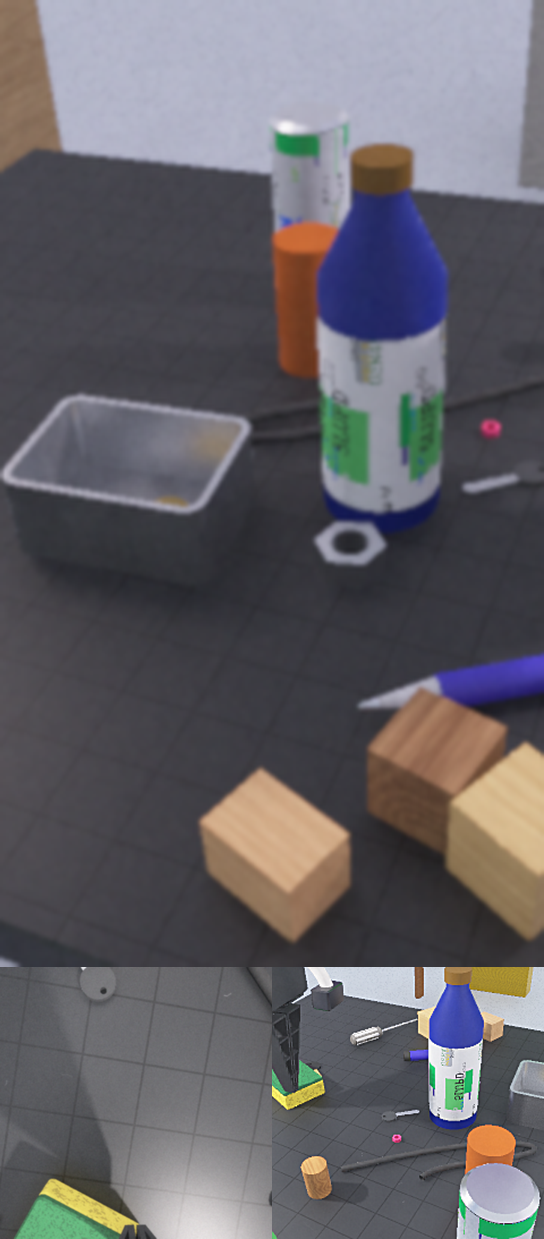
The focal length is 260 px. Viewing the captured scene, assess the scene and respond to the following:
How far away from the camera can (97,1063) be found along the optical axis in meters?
0.15

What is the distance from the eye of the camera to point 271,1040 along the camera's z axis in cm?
16.4

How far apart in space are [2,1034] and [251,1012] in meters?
0.15

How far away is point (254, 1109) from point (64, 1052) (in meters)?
0.12

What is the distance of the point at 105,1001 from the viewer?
0.15 m

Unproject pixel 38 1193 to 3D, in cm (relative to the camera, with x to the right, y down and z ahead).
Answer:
(-5.9, 5.5, 15.4)

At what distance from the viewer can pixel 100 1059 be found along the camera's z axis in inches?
6.08

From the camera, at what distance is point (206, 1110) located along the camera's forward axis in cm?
16.2

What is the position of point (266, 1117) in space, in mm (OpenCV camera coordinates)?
(80, 9, 166)

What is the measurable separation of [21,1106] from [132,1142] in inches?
2.73

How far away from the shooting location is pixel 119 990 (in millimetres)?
154

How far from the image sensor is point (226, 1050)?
162 mm

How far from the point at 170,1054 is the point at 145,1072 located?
0.73 inches

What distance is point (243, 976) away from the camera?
0.527 feet

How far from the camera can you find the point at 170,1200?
16.3 cm

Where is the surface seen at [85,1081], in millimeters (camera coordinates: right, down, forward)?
(-30, -13, 154)

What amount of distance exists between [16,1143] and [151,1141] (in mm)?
81
